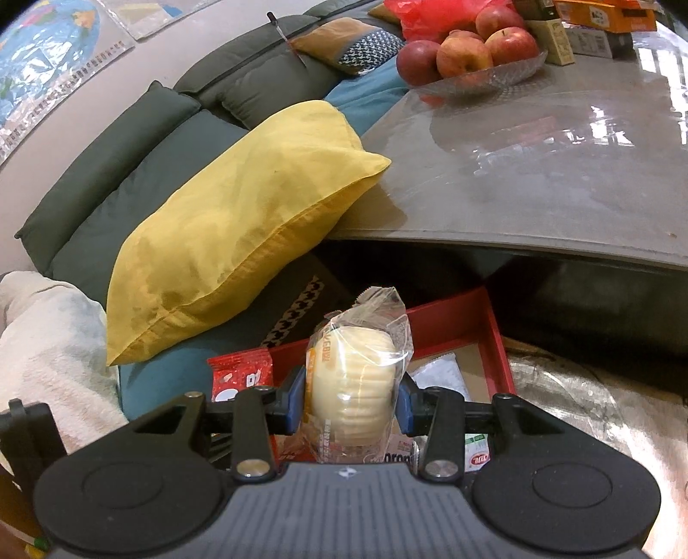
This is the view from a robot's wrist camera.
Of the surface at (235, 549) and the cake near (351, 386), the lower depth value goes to the surface at (235, 549).
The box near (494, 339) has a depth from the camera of 9 inches.
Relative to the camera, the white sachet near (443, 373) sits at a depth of 12 inches.
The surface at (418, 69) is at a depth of 14 inches.
